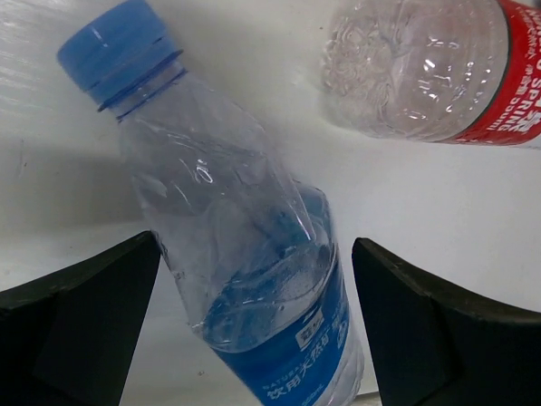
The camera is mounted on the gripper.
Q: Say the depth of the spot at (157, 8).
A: 5.1 inches.
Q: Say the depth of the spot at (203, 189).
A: 5.3 inches.
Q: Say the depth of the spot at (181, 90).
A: 5.4 inches.
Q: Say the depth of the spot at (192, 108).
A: 5.5 inches.
